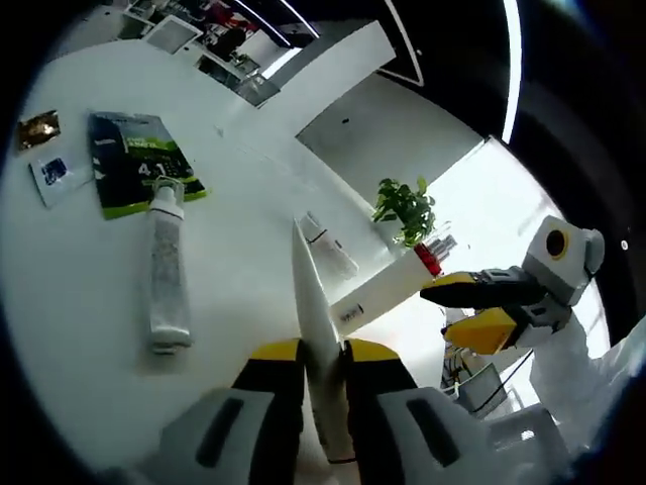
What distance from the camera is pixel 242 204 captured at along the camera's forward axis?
0.238 meters

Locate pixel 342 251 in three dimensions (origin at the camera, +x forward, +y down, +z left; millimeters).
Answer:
(320, 14, -23)

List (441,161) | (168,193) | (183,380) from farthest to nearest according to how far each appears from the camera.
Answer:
(441,161)
(168,193)
(183,380)

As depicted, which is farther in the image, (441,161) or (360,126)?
(360,126)

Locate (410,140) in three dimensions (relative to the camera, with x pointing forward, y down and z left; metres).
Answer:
(2.596, -1.421, -1.172)

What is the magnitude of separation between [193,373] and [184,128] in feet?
1.004

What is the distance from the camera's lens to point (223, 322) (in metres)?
0.124

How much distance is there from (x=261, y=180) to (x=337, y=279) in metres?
0.200

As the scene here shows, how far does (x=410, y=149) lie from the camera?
2582mm

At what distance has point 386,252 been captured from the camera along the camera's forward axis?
83.6cm

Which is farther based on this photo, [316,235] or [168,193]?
[316,235]

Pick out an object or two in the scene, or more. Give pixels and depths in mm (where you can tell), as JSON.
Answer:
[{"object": "long white squeeze tube", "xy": [315, 333], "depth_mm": 103}, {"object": "round white table", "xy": [71, 303]}, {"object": "white speckled tube", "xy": [167, 268], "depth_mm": 88}, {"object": "green packet", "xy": [141, 162]}]

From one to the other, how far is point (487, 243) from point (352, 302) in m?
2.519

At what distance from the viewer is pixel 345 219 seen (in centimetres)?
62.7

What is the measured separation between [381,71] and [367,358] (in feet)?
15.022

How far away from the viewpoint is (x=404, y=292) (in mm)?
190

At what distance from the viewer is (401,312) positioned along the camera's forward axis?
46.4 cm

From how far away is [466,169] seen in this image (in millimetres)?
2192
